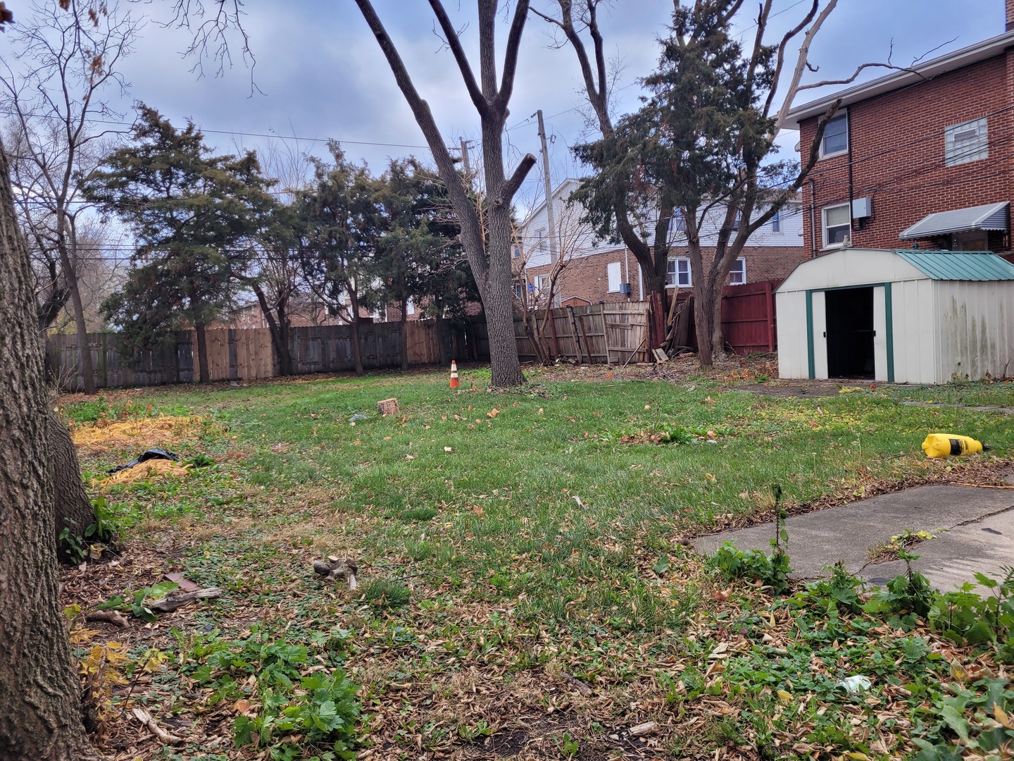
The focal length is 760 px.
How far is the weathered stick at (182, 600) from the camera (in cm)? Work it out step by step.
Edges: (148, 608), (220, 590)
Real size ~ 32.6 cm
Apparent size = sqrt((220 - 148)**2 + (608 - 590)**2) = 74 px
Distance = focal length * real size / apparent size = 760 * 32.6 / 74 = 334.8 cm
